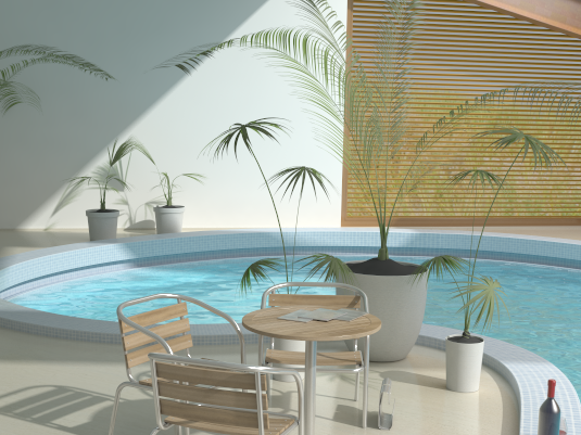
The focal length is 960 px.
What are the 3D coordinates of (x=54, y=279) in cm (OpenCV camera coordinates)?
(-260, 69, 1073)

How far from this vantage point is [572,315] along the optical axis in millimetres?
9538

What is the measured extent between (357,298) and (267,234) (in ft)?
23.1

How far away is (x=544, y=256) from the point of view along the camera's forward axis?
494 inches

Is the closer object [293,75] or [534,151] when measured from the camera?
[534,151]

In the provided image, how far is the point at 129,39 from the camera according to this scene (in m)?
12.8

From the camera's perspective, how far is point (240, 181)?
13.3 meters

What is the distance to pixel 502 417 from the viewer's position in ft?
18.3

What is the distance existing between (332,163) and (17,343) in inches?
283

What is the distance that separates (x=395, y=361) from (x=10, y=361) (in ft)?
8.70

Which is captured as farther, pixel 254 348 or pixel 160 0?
pixel 160 0

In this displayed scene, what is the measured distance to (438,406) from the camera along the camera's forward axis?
227 inches

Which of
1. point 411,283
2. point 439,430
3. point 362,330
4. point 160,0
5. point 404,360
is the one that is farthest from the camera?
point 160,0

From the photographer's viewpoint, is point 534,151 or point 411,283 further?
point 411,283

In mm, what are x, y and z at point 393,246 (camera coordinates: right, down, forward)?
(1393, 398, 12942)

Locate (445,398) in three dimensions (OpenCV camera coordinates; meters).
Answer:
(0.97, 1.13, 5.91)

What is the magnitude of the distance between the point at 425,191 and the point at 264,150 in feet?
27.9

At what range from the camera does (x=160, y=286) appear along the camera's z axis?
1057cm

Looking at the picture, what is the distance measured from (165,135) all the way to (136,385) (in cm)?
843

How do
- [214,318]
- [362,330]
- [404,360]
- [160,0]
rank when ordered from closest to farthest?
[362,330] → [404,360] → [214,318] → [160,0]

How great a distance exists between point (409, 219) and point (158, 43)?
434 cm

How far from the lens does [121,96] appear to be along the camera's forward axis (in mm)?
12907

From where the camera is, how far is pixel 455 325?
354 inches
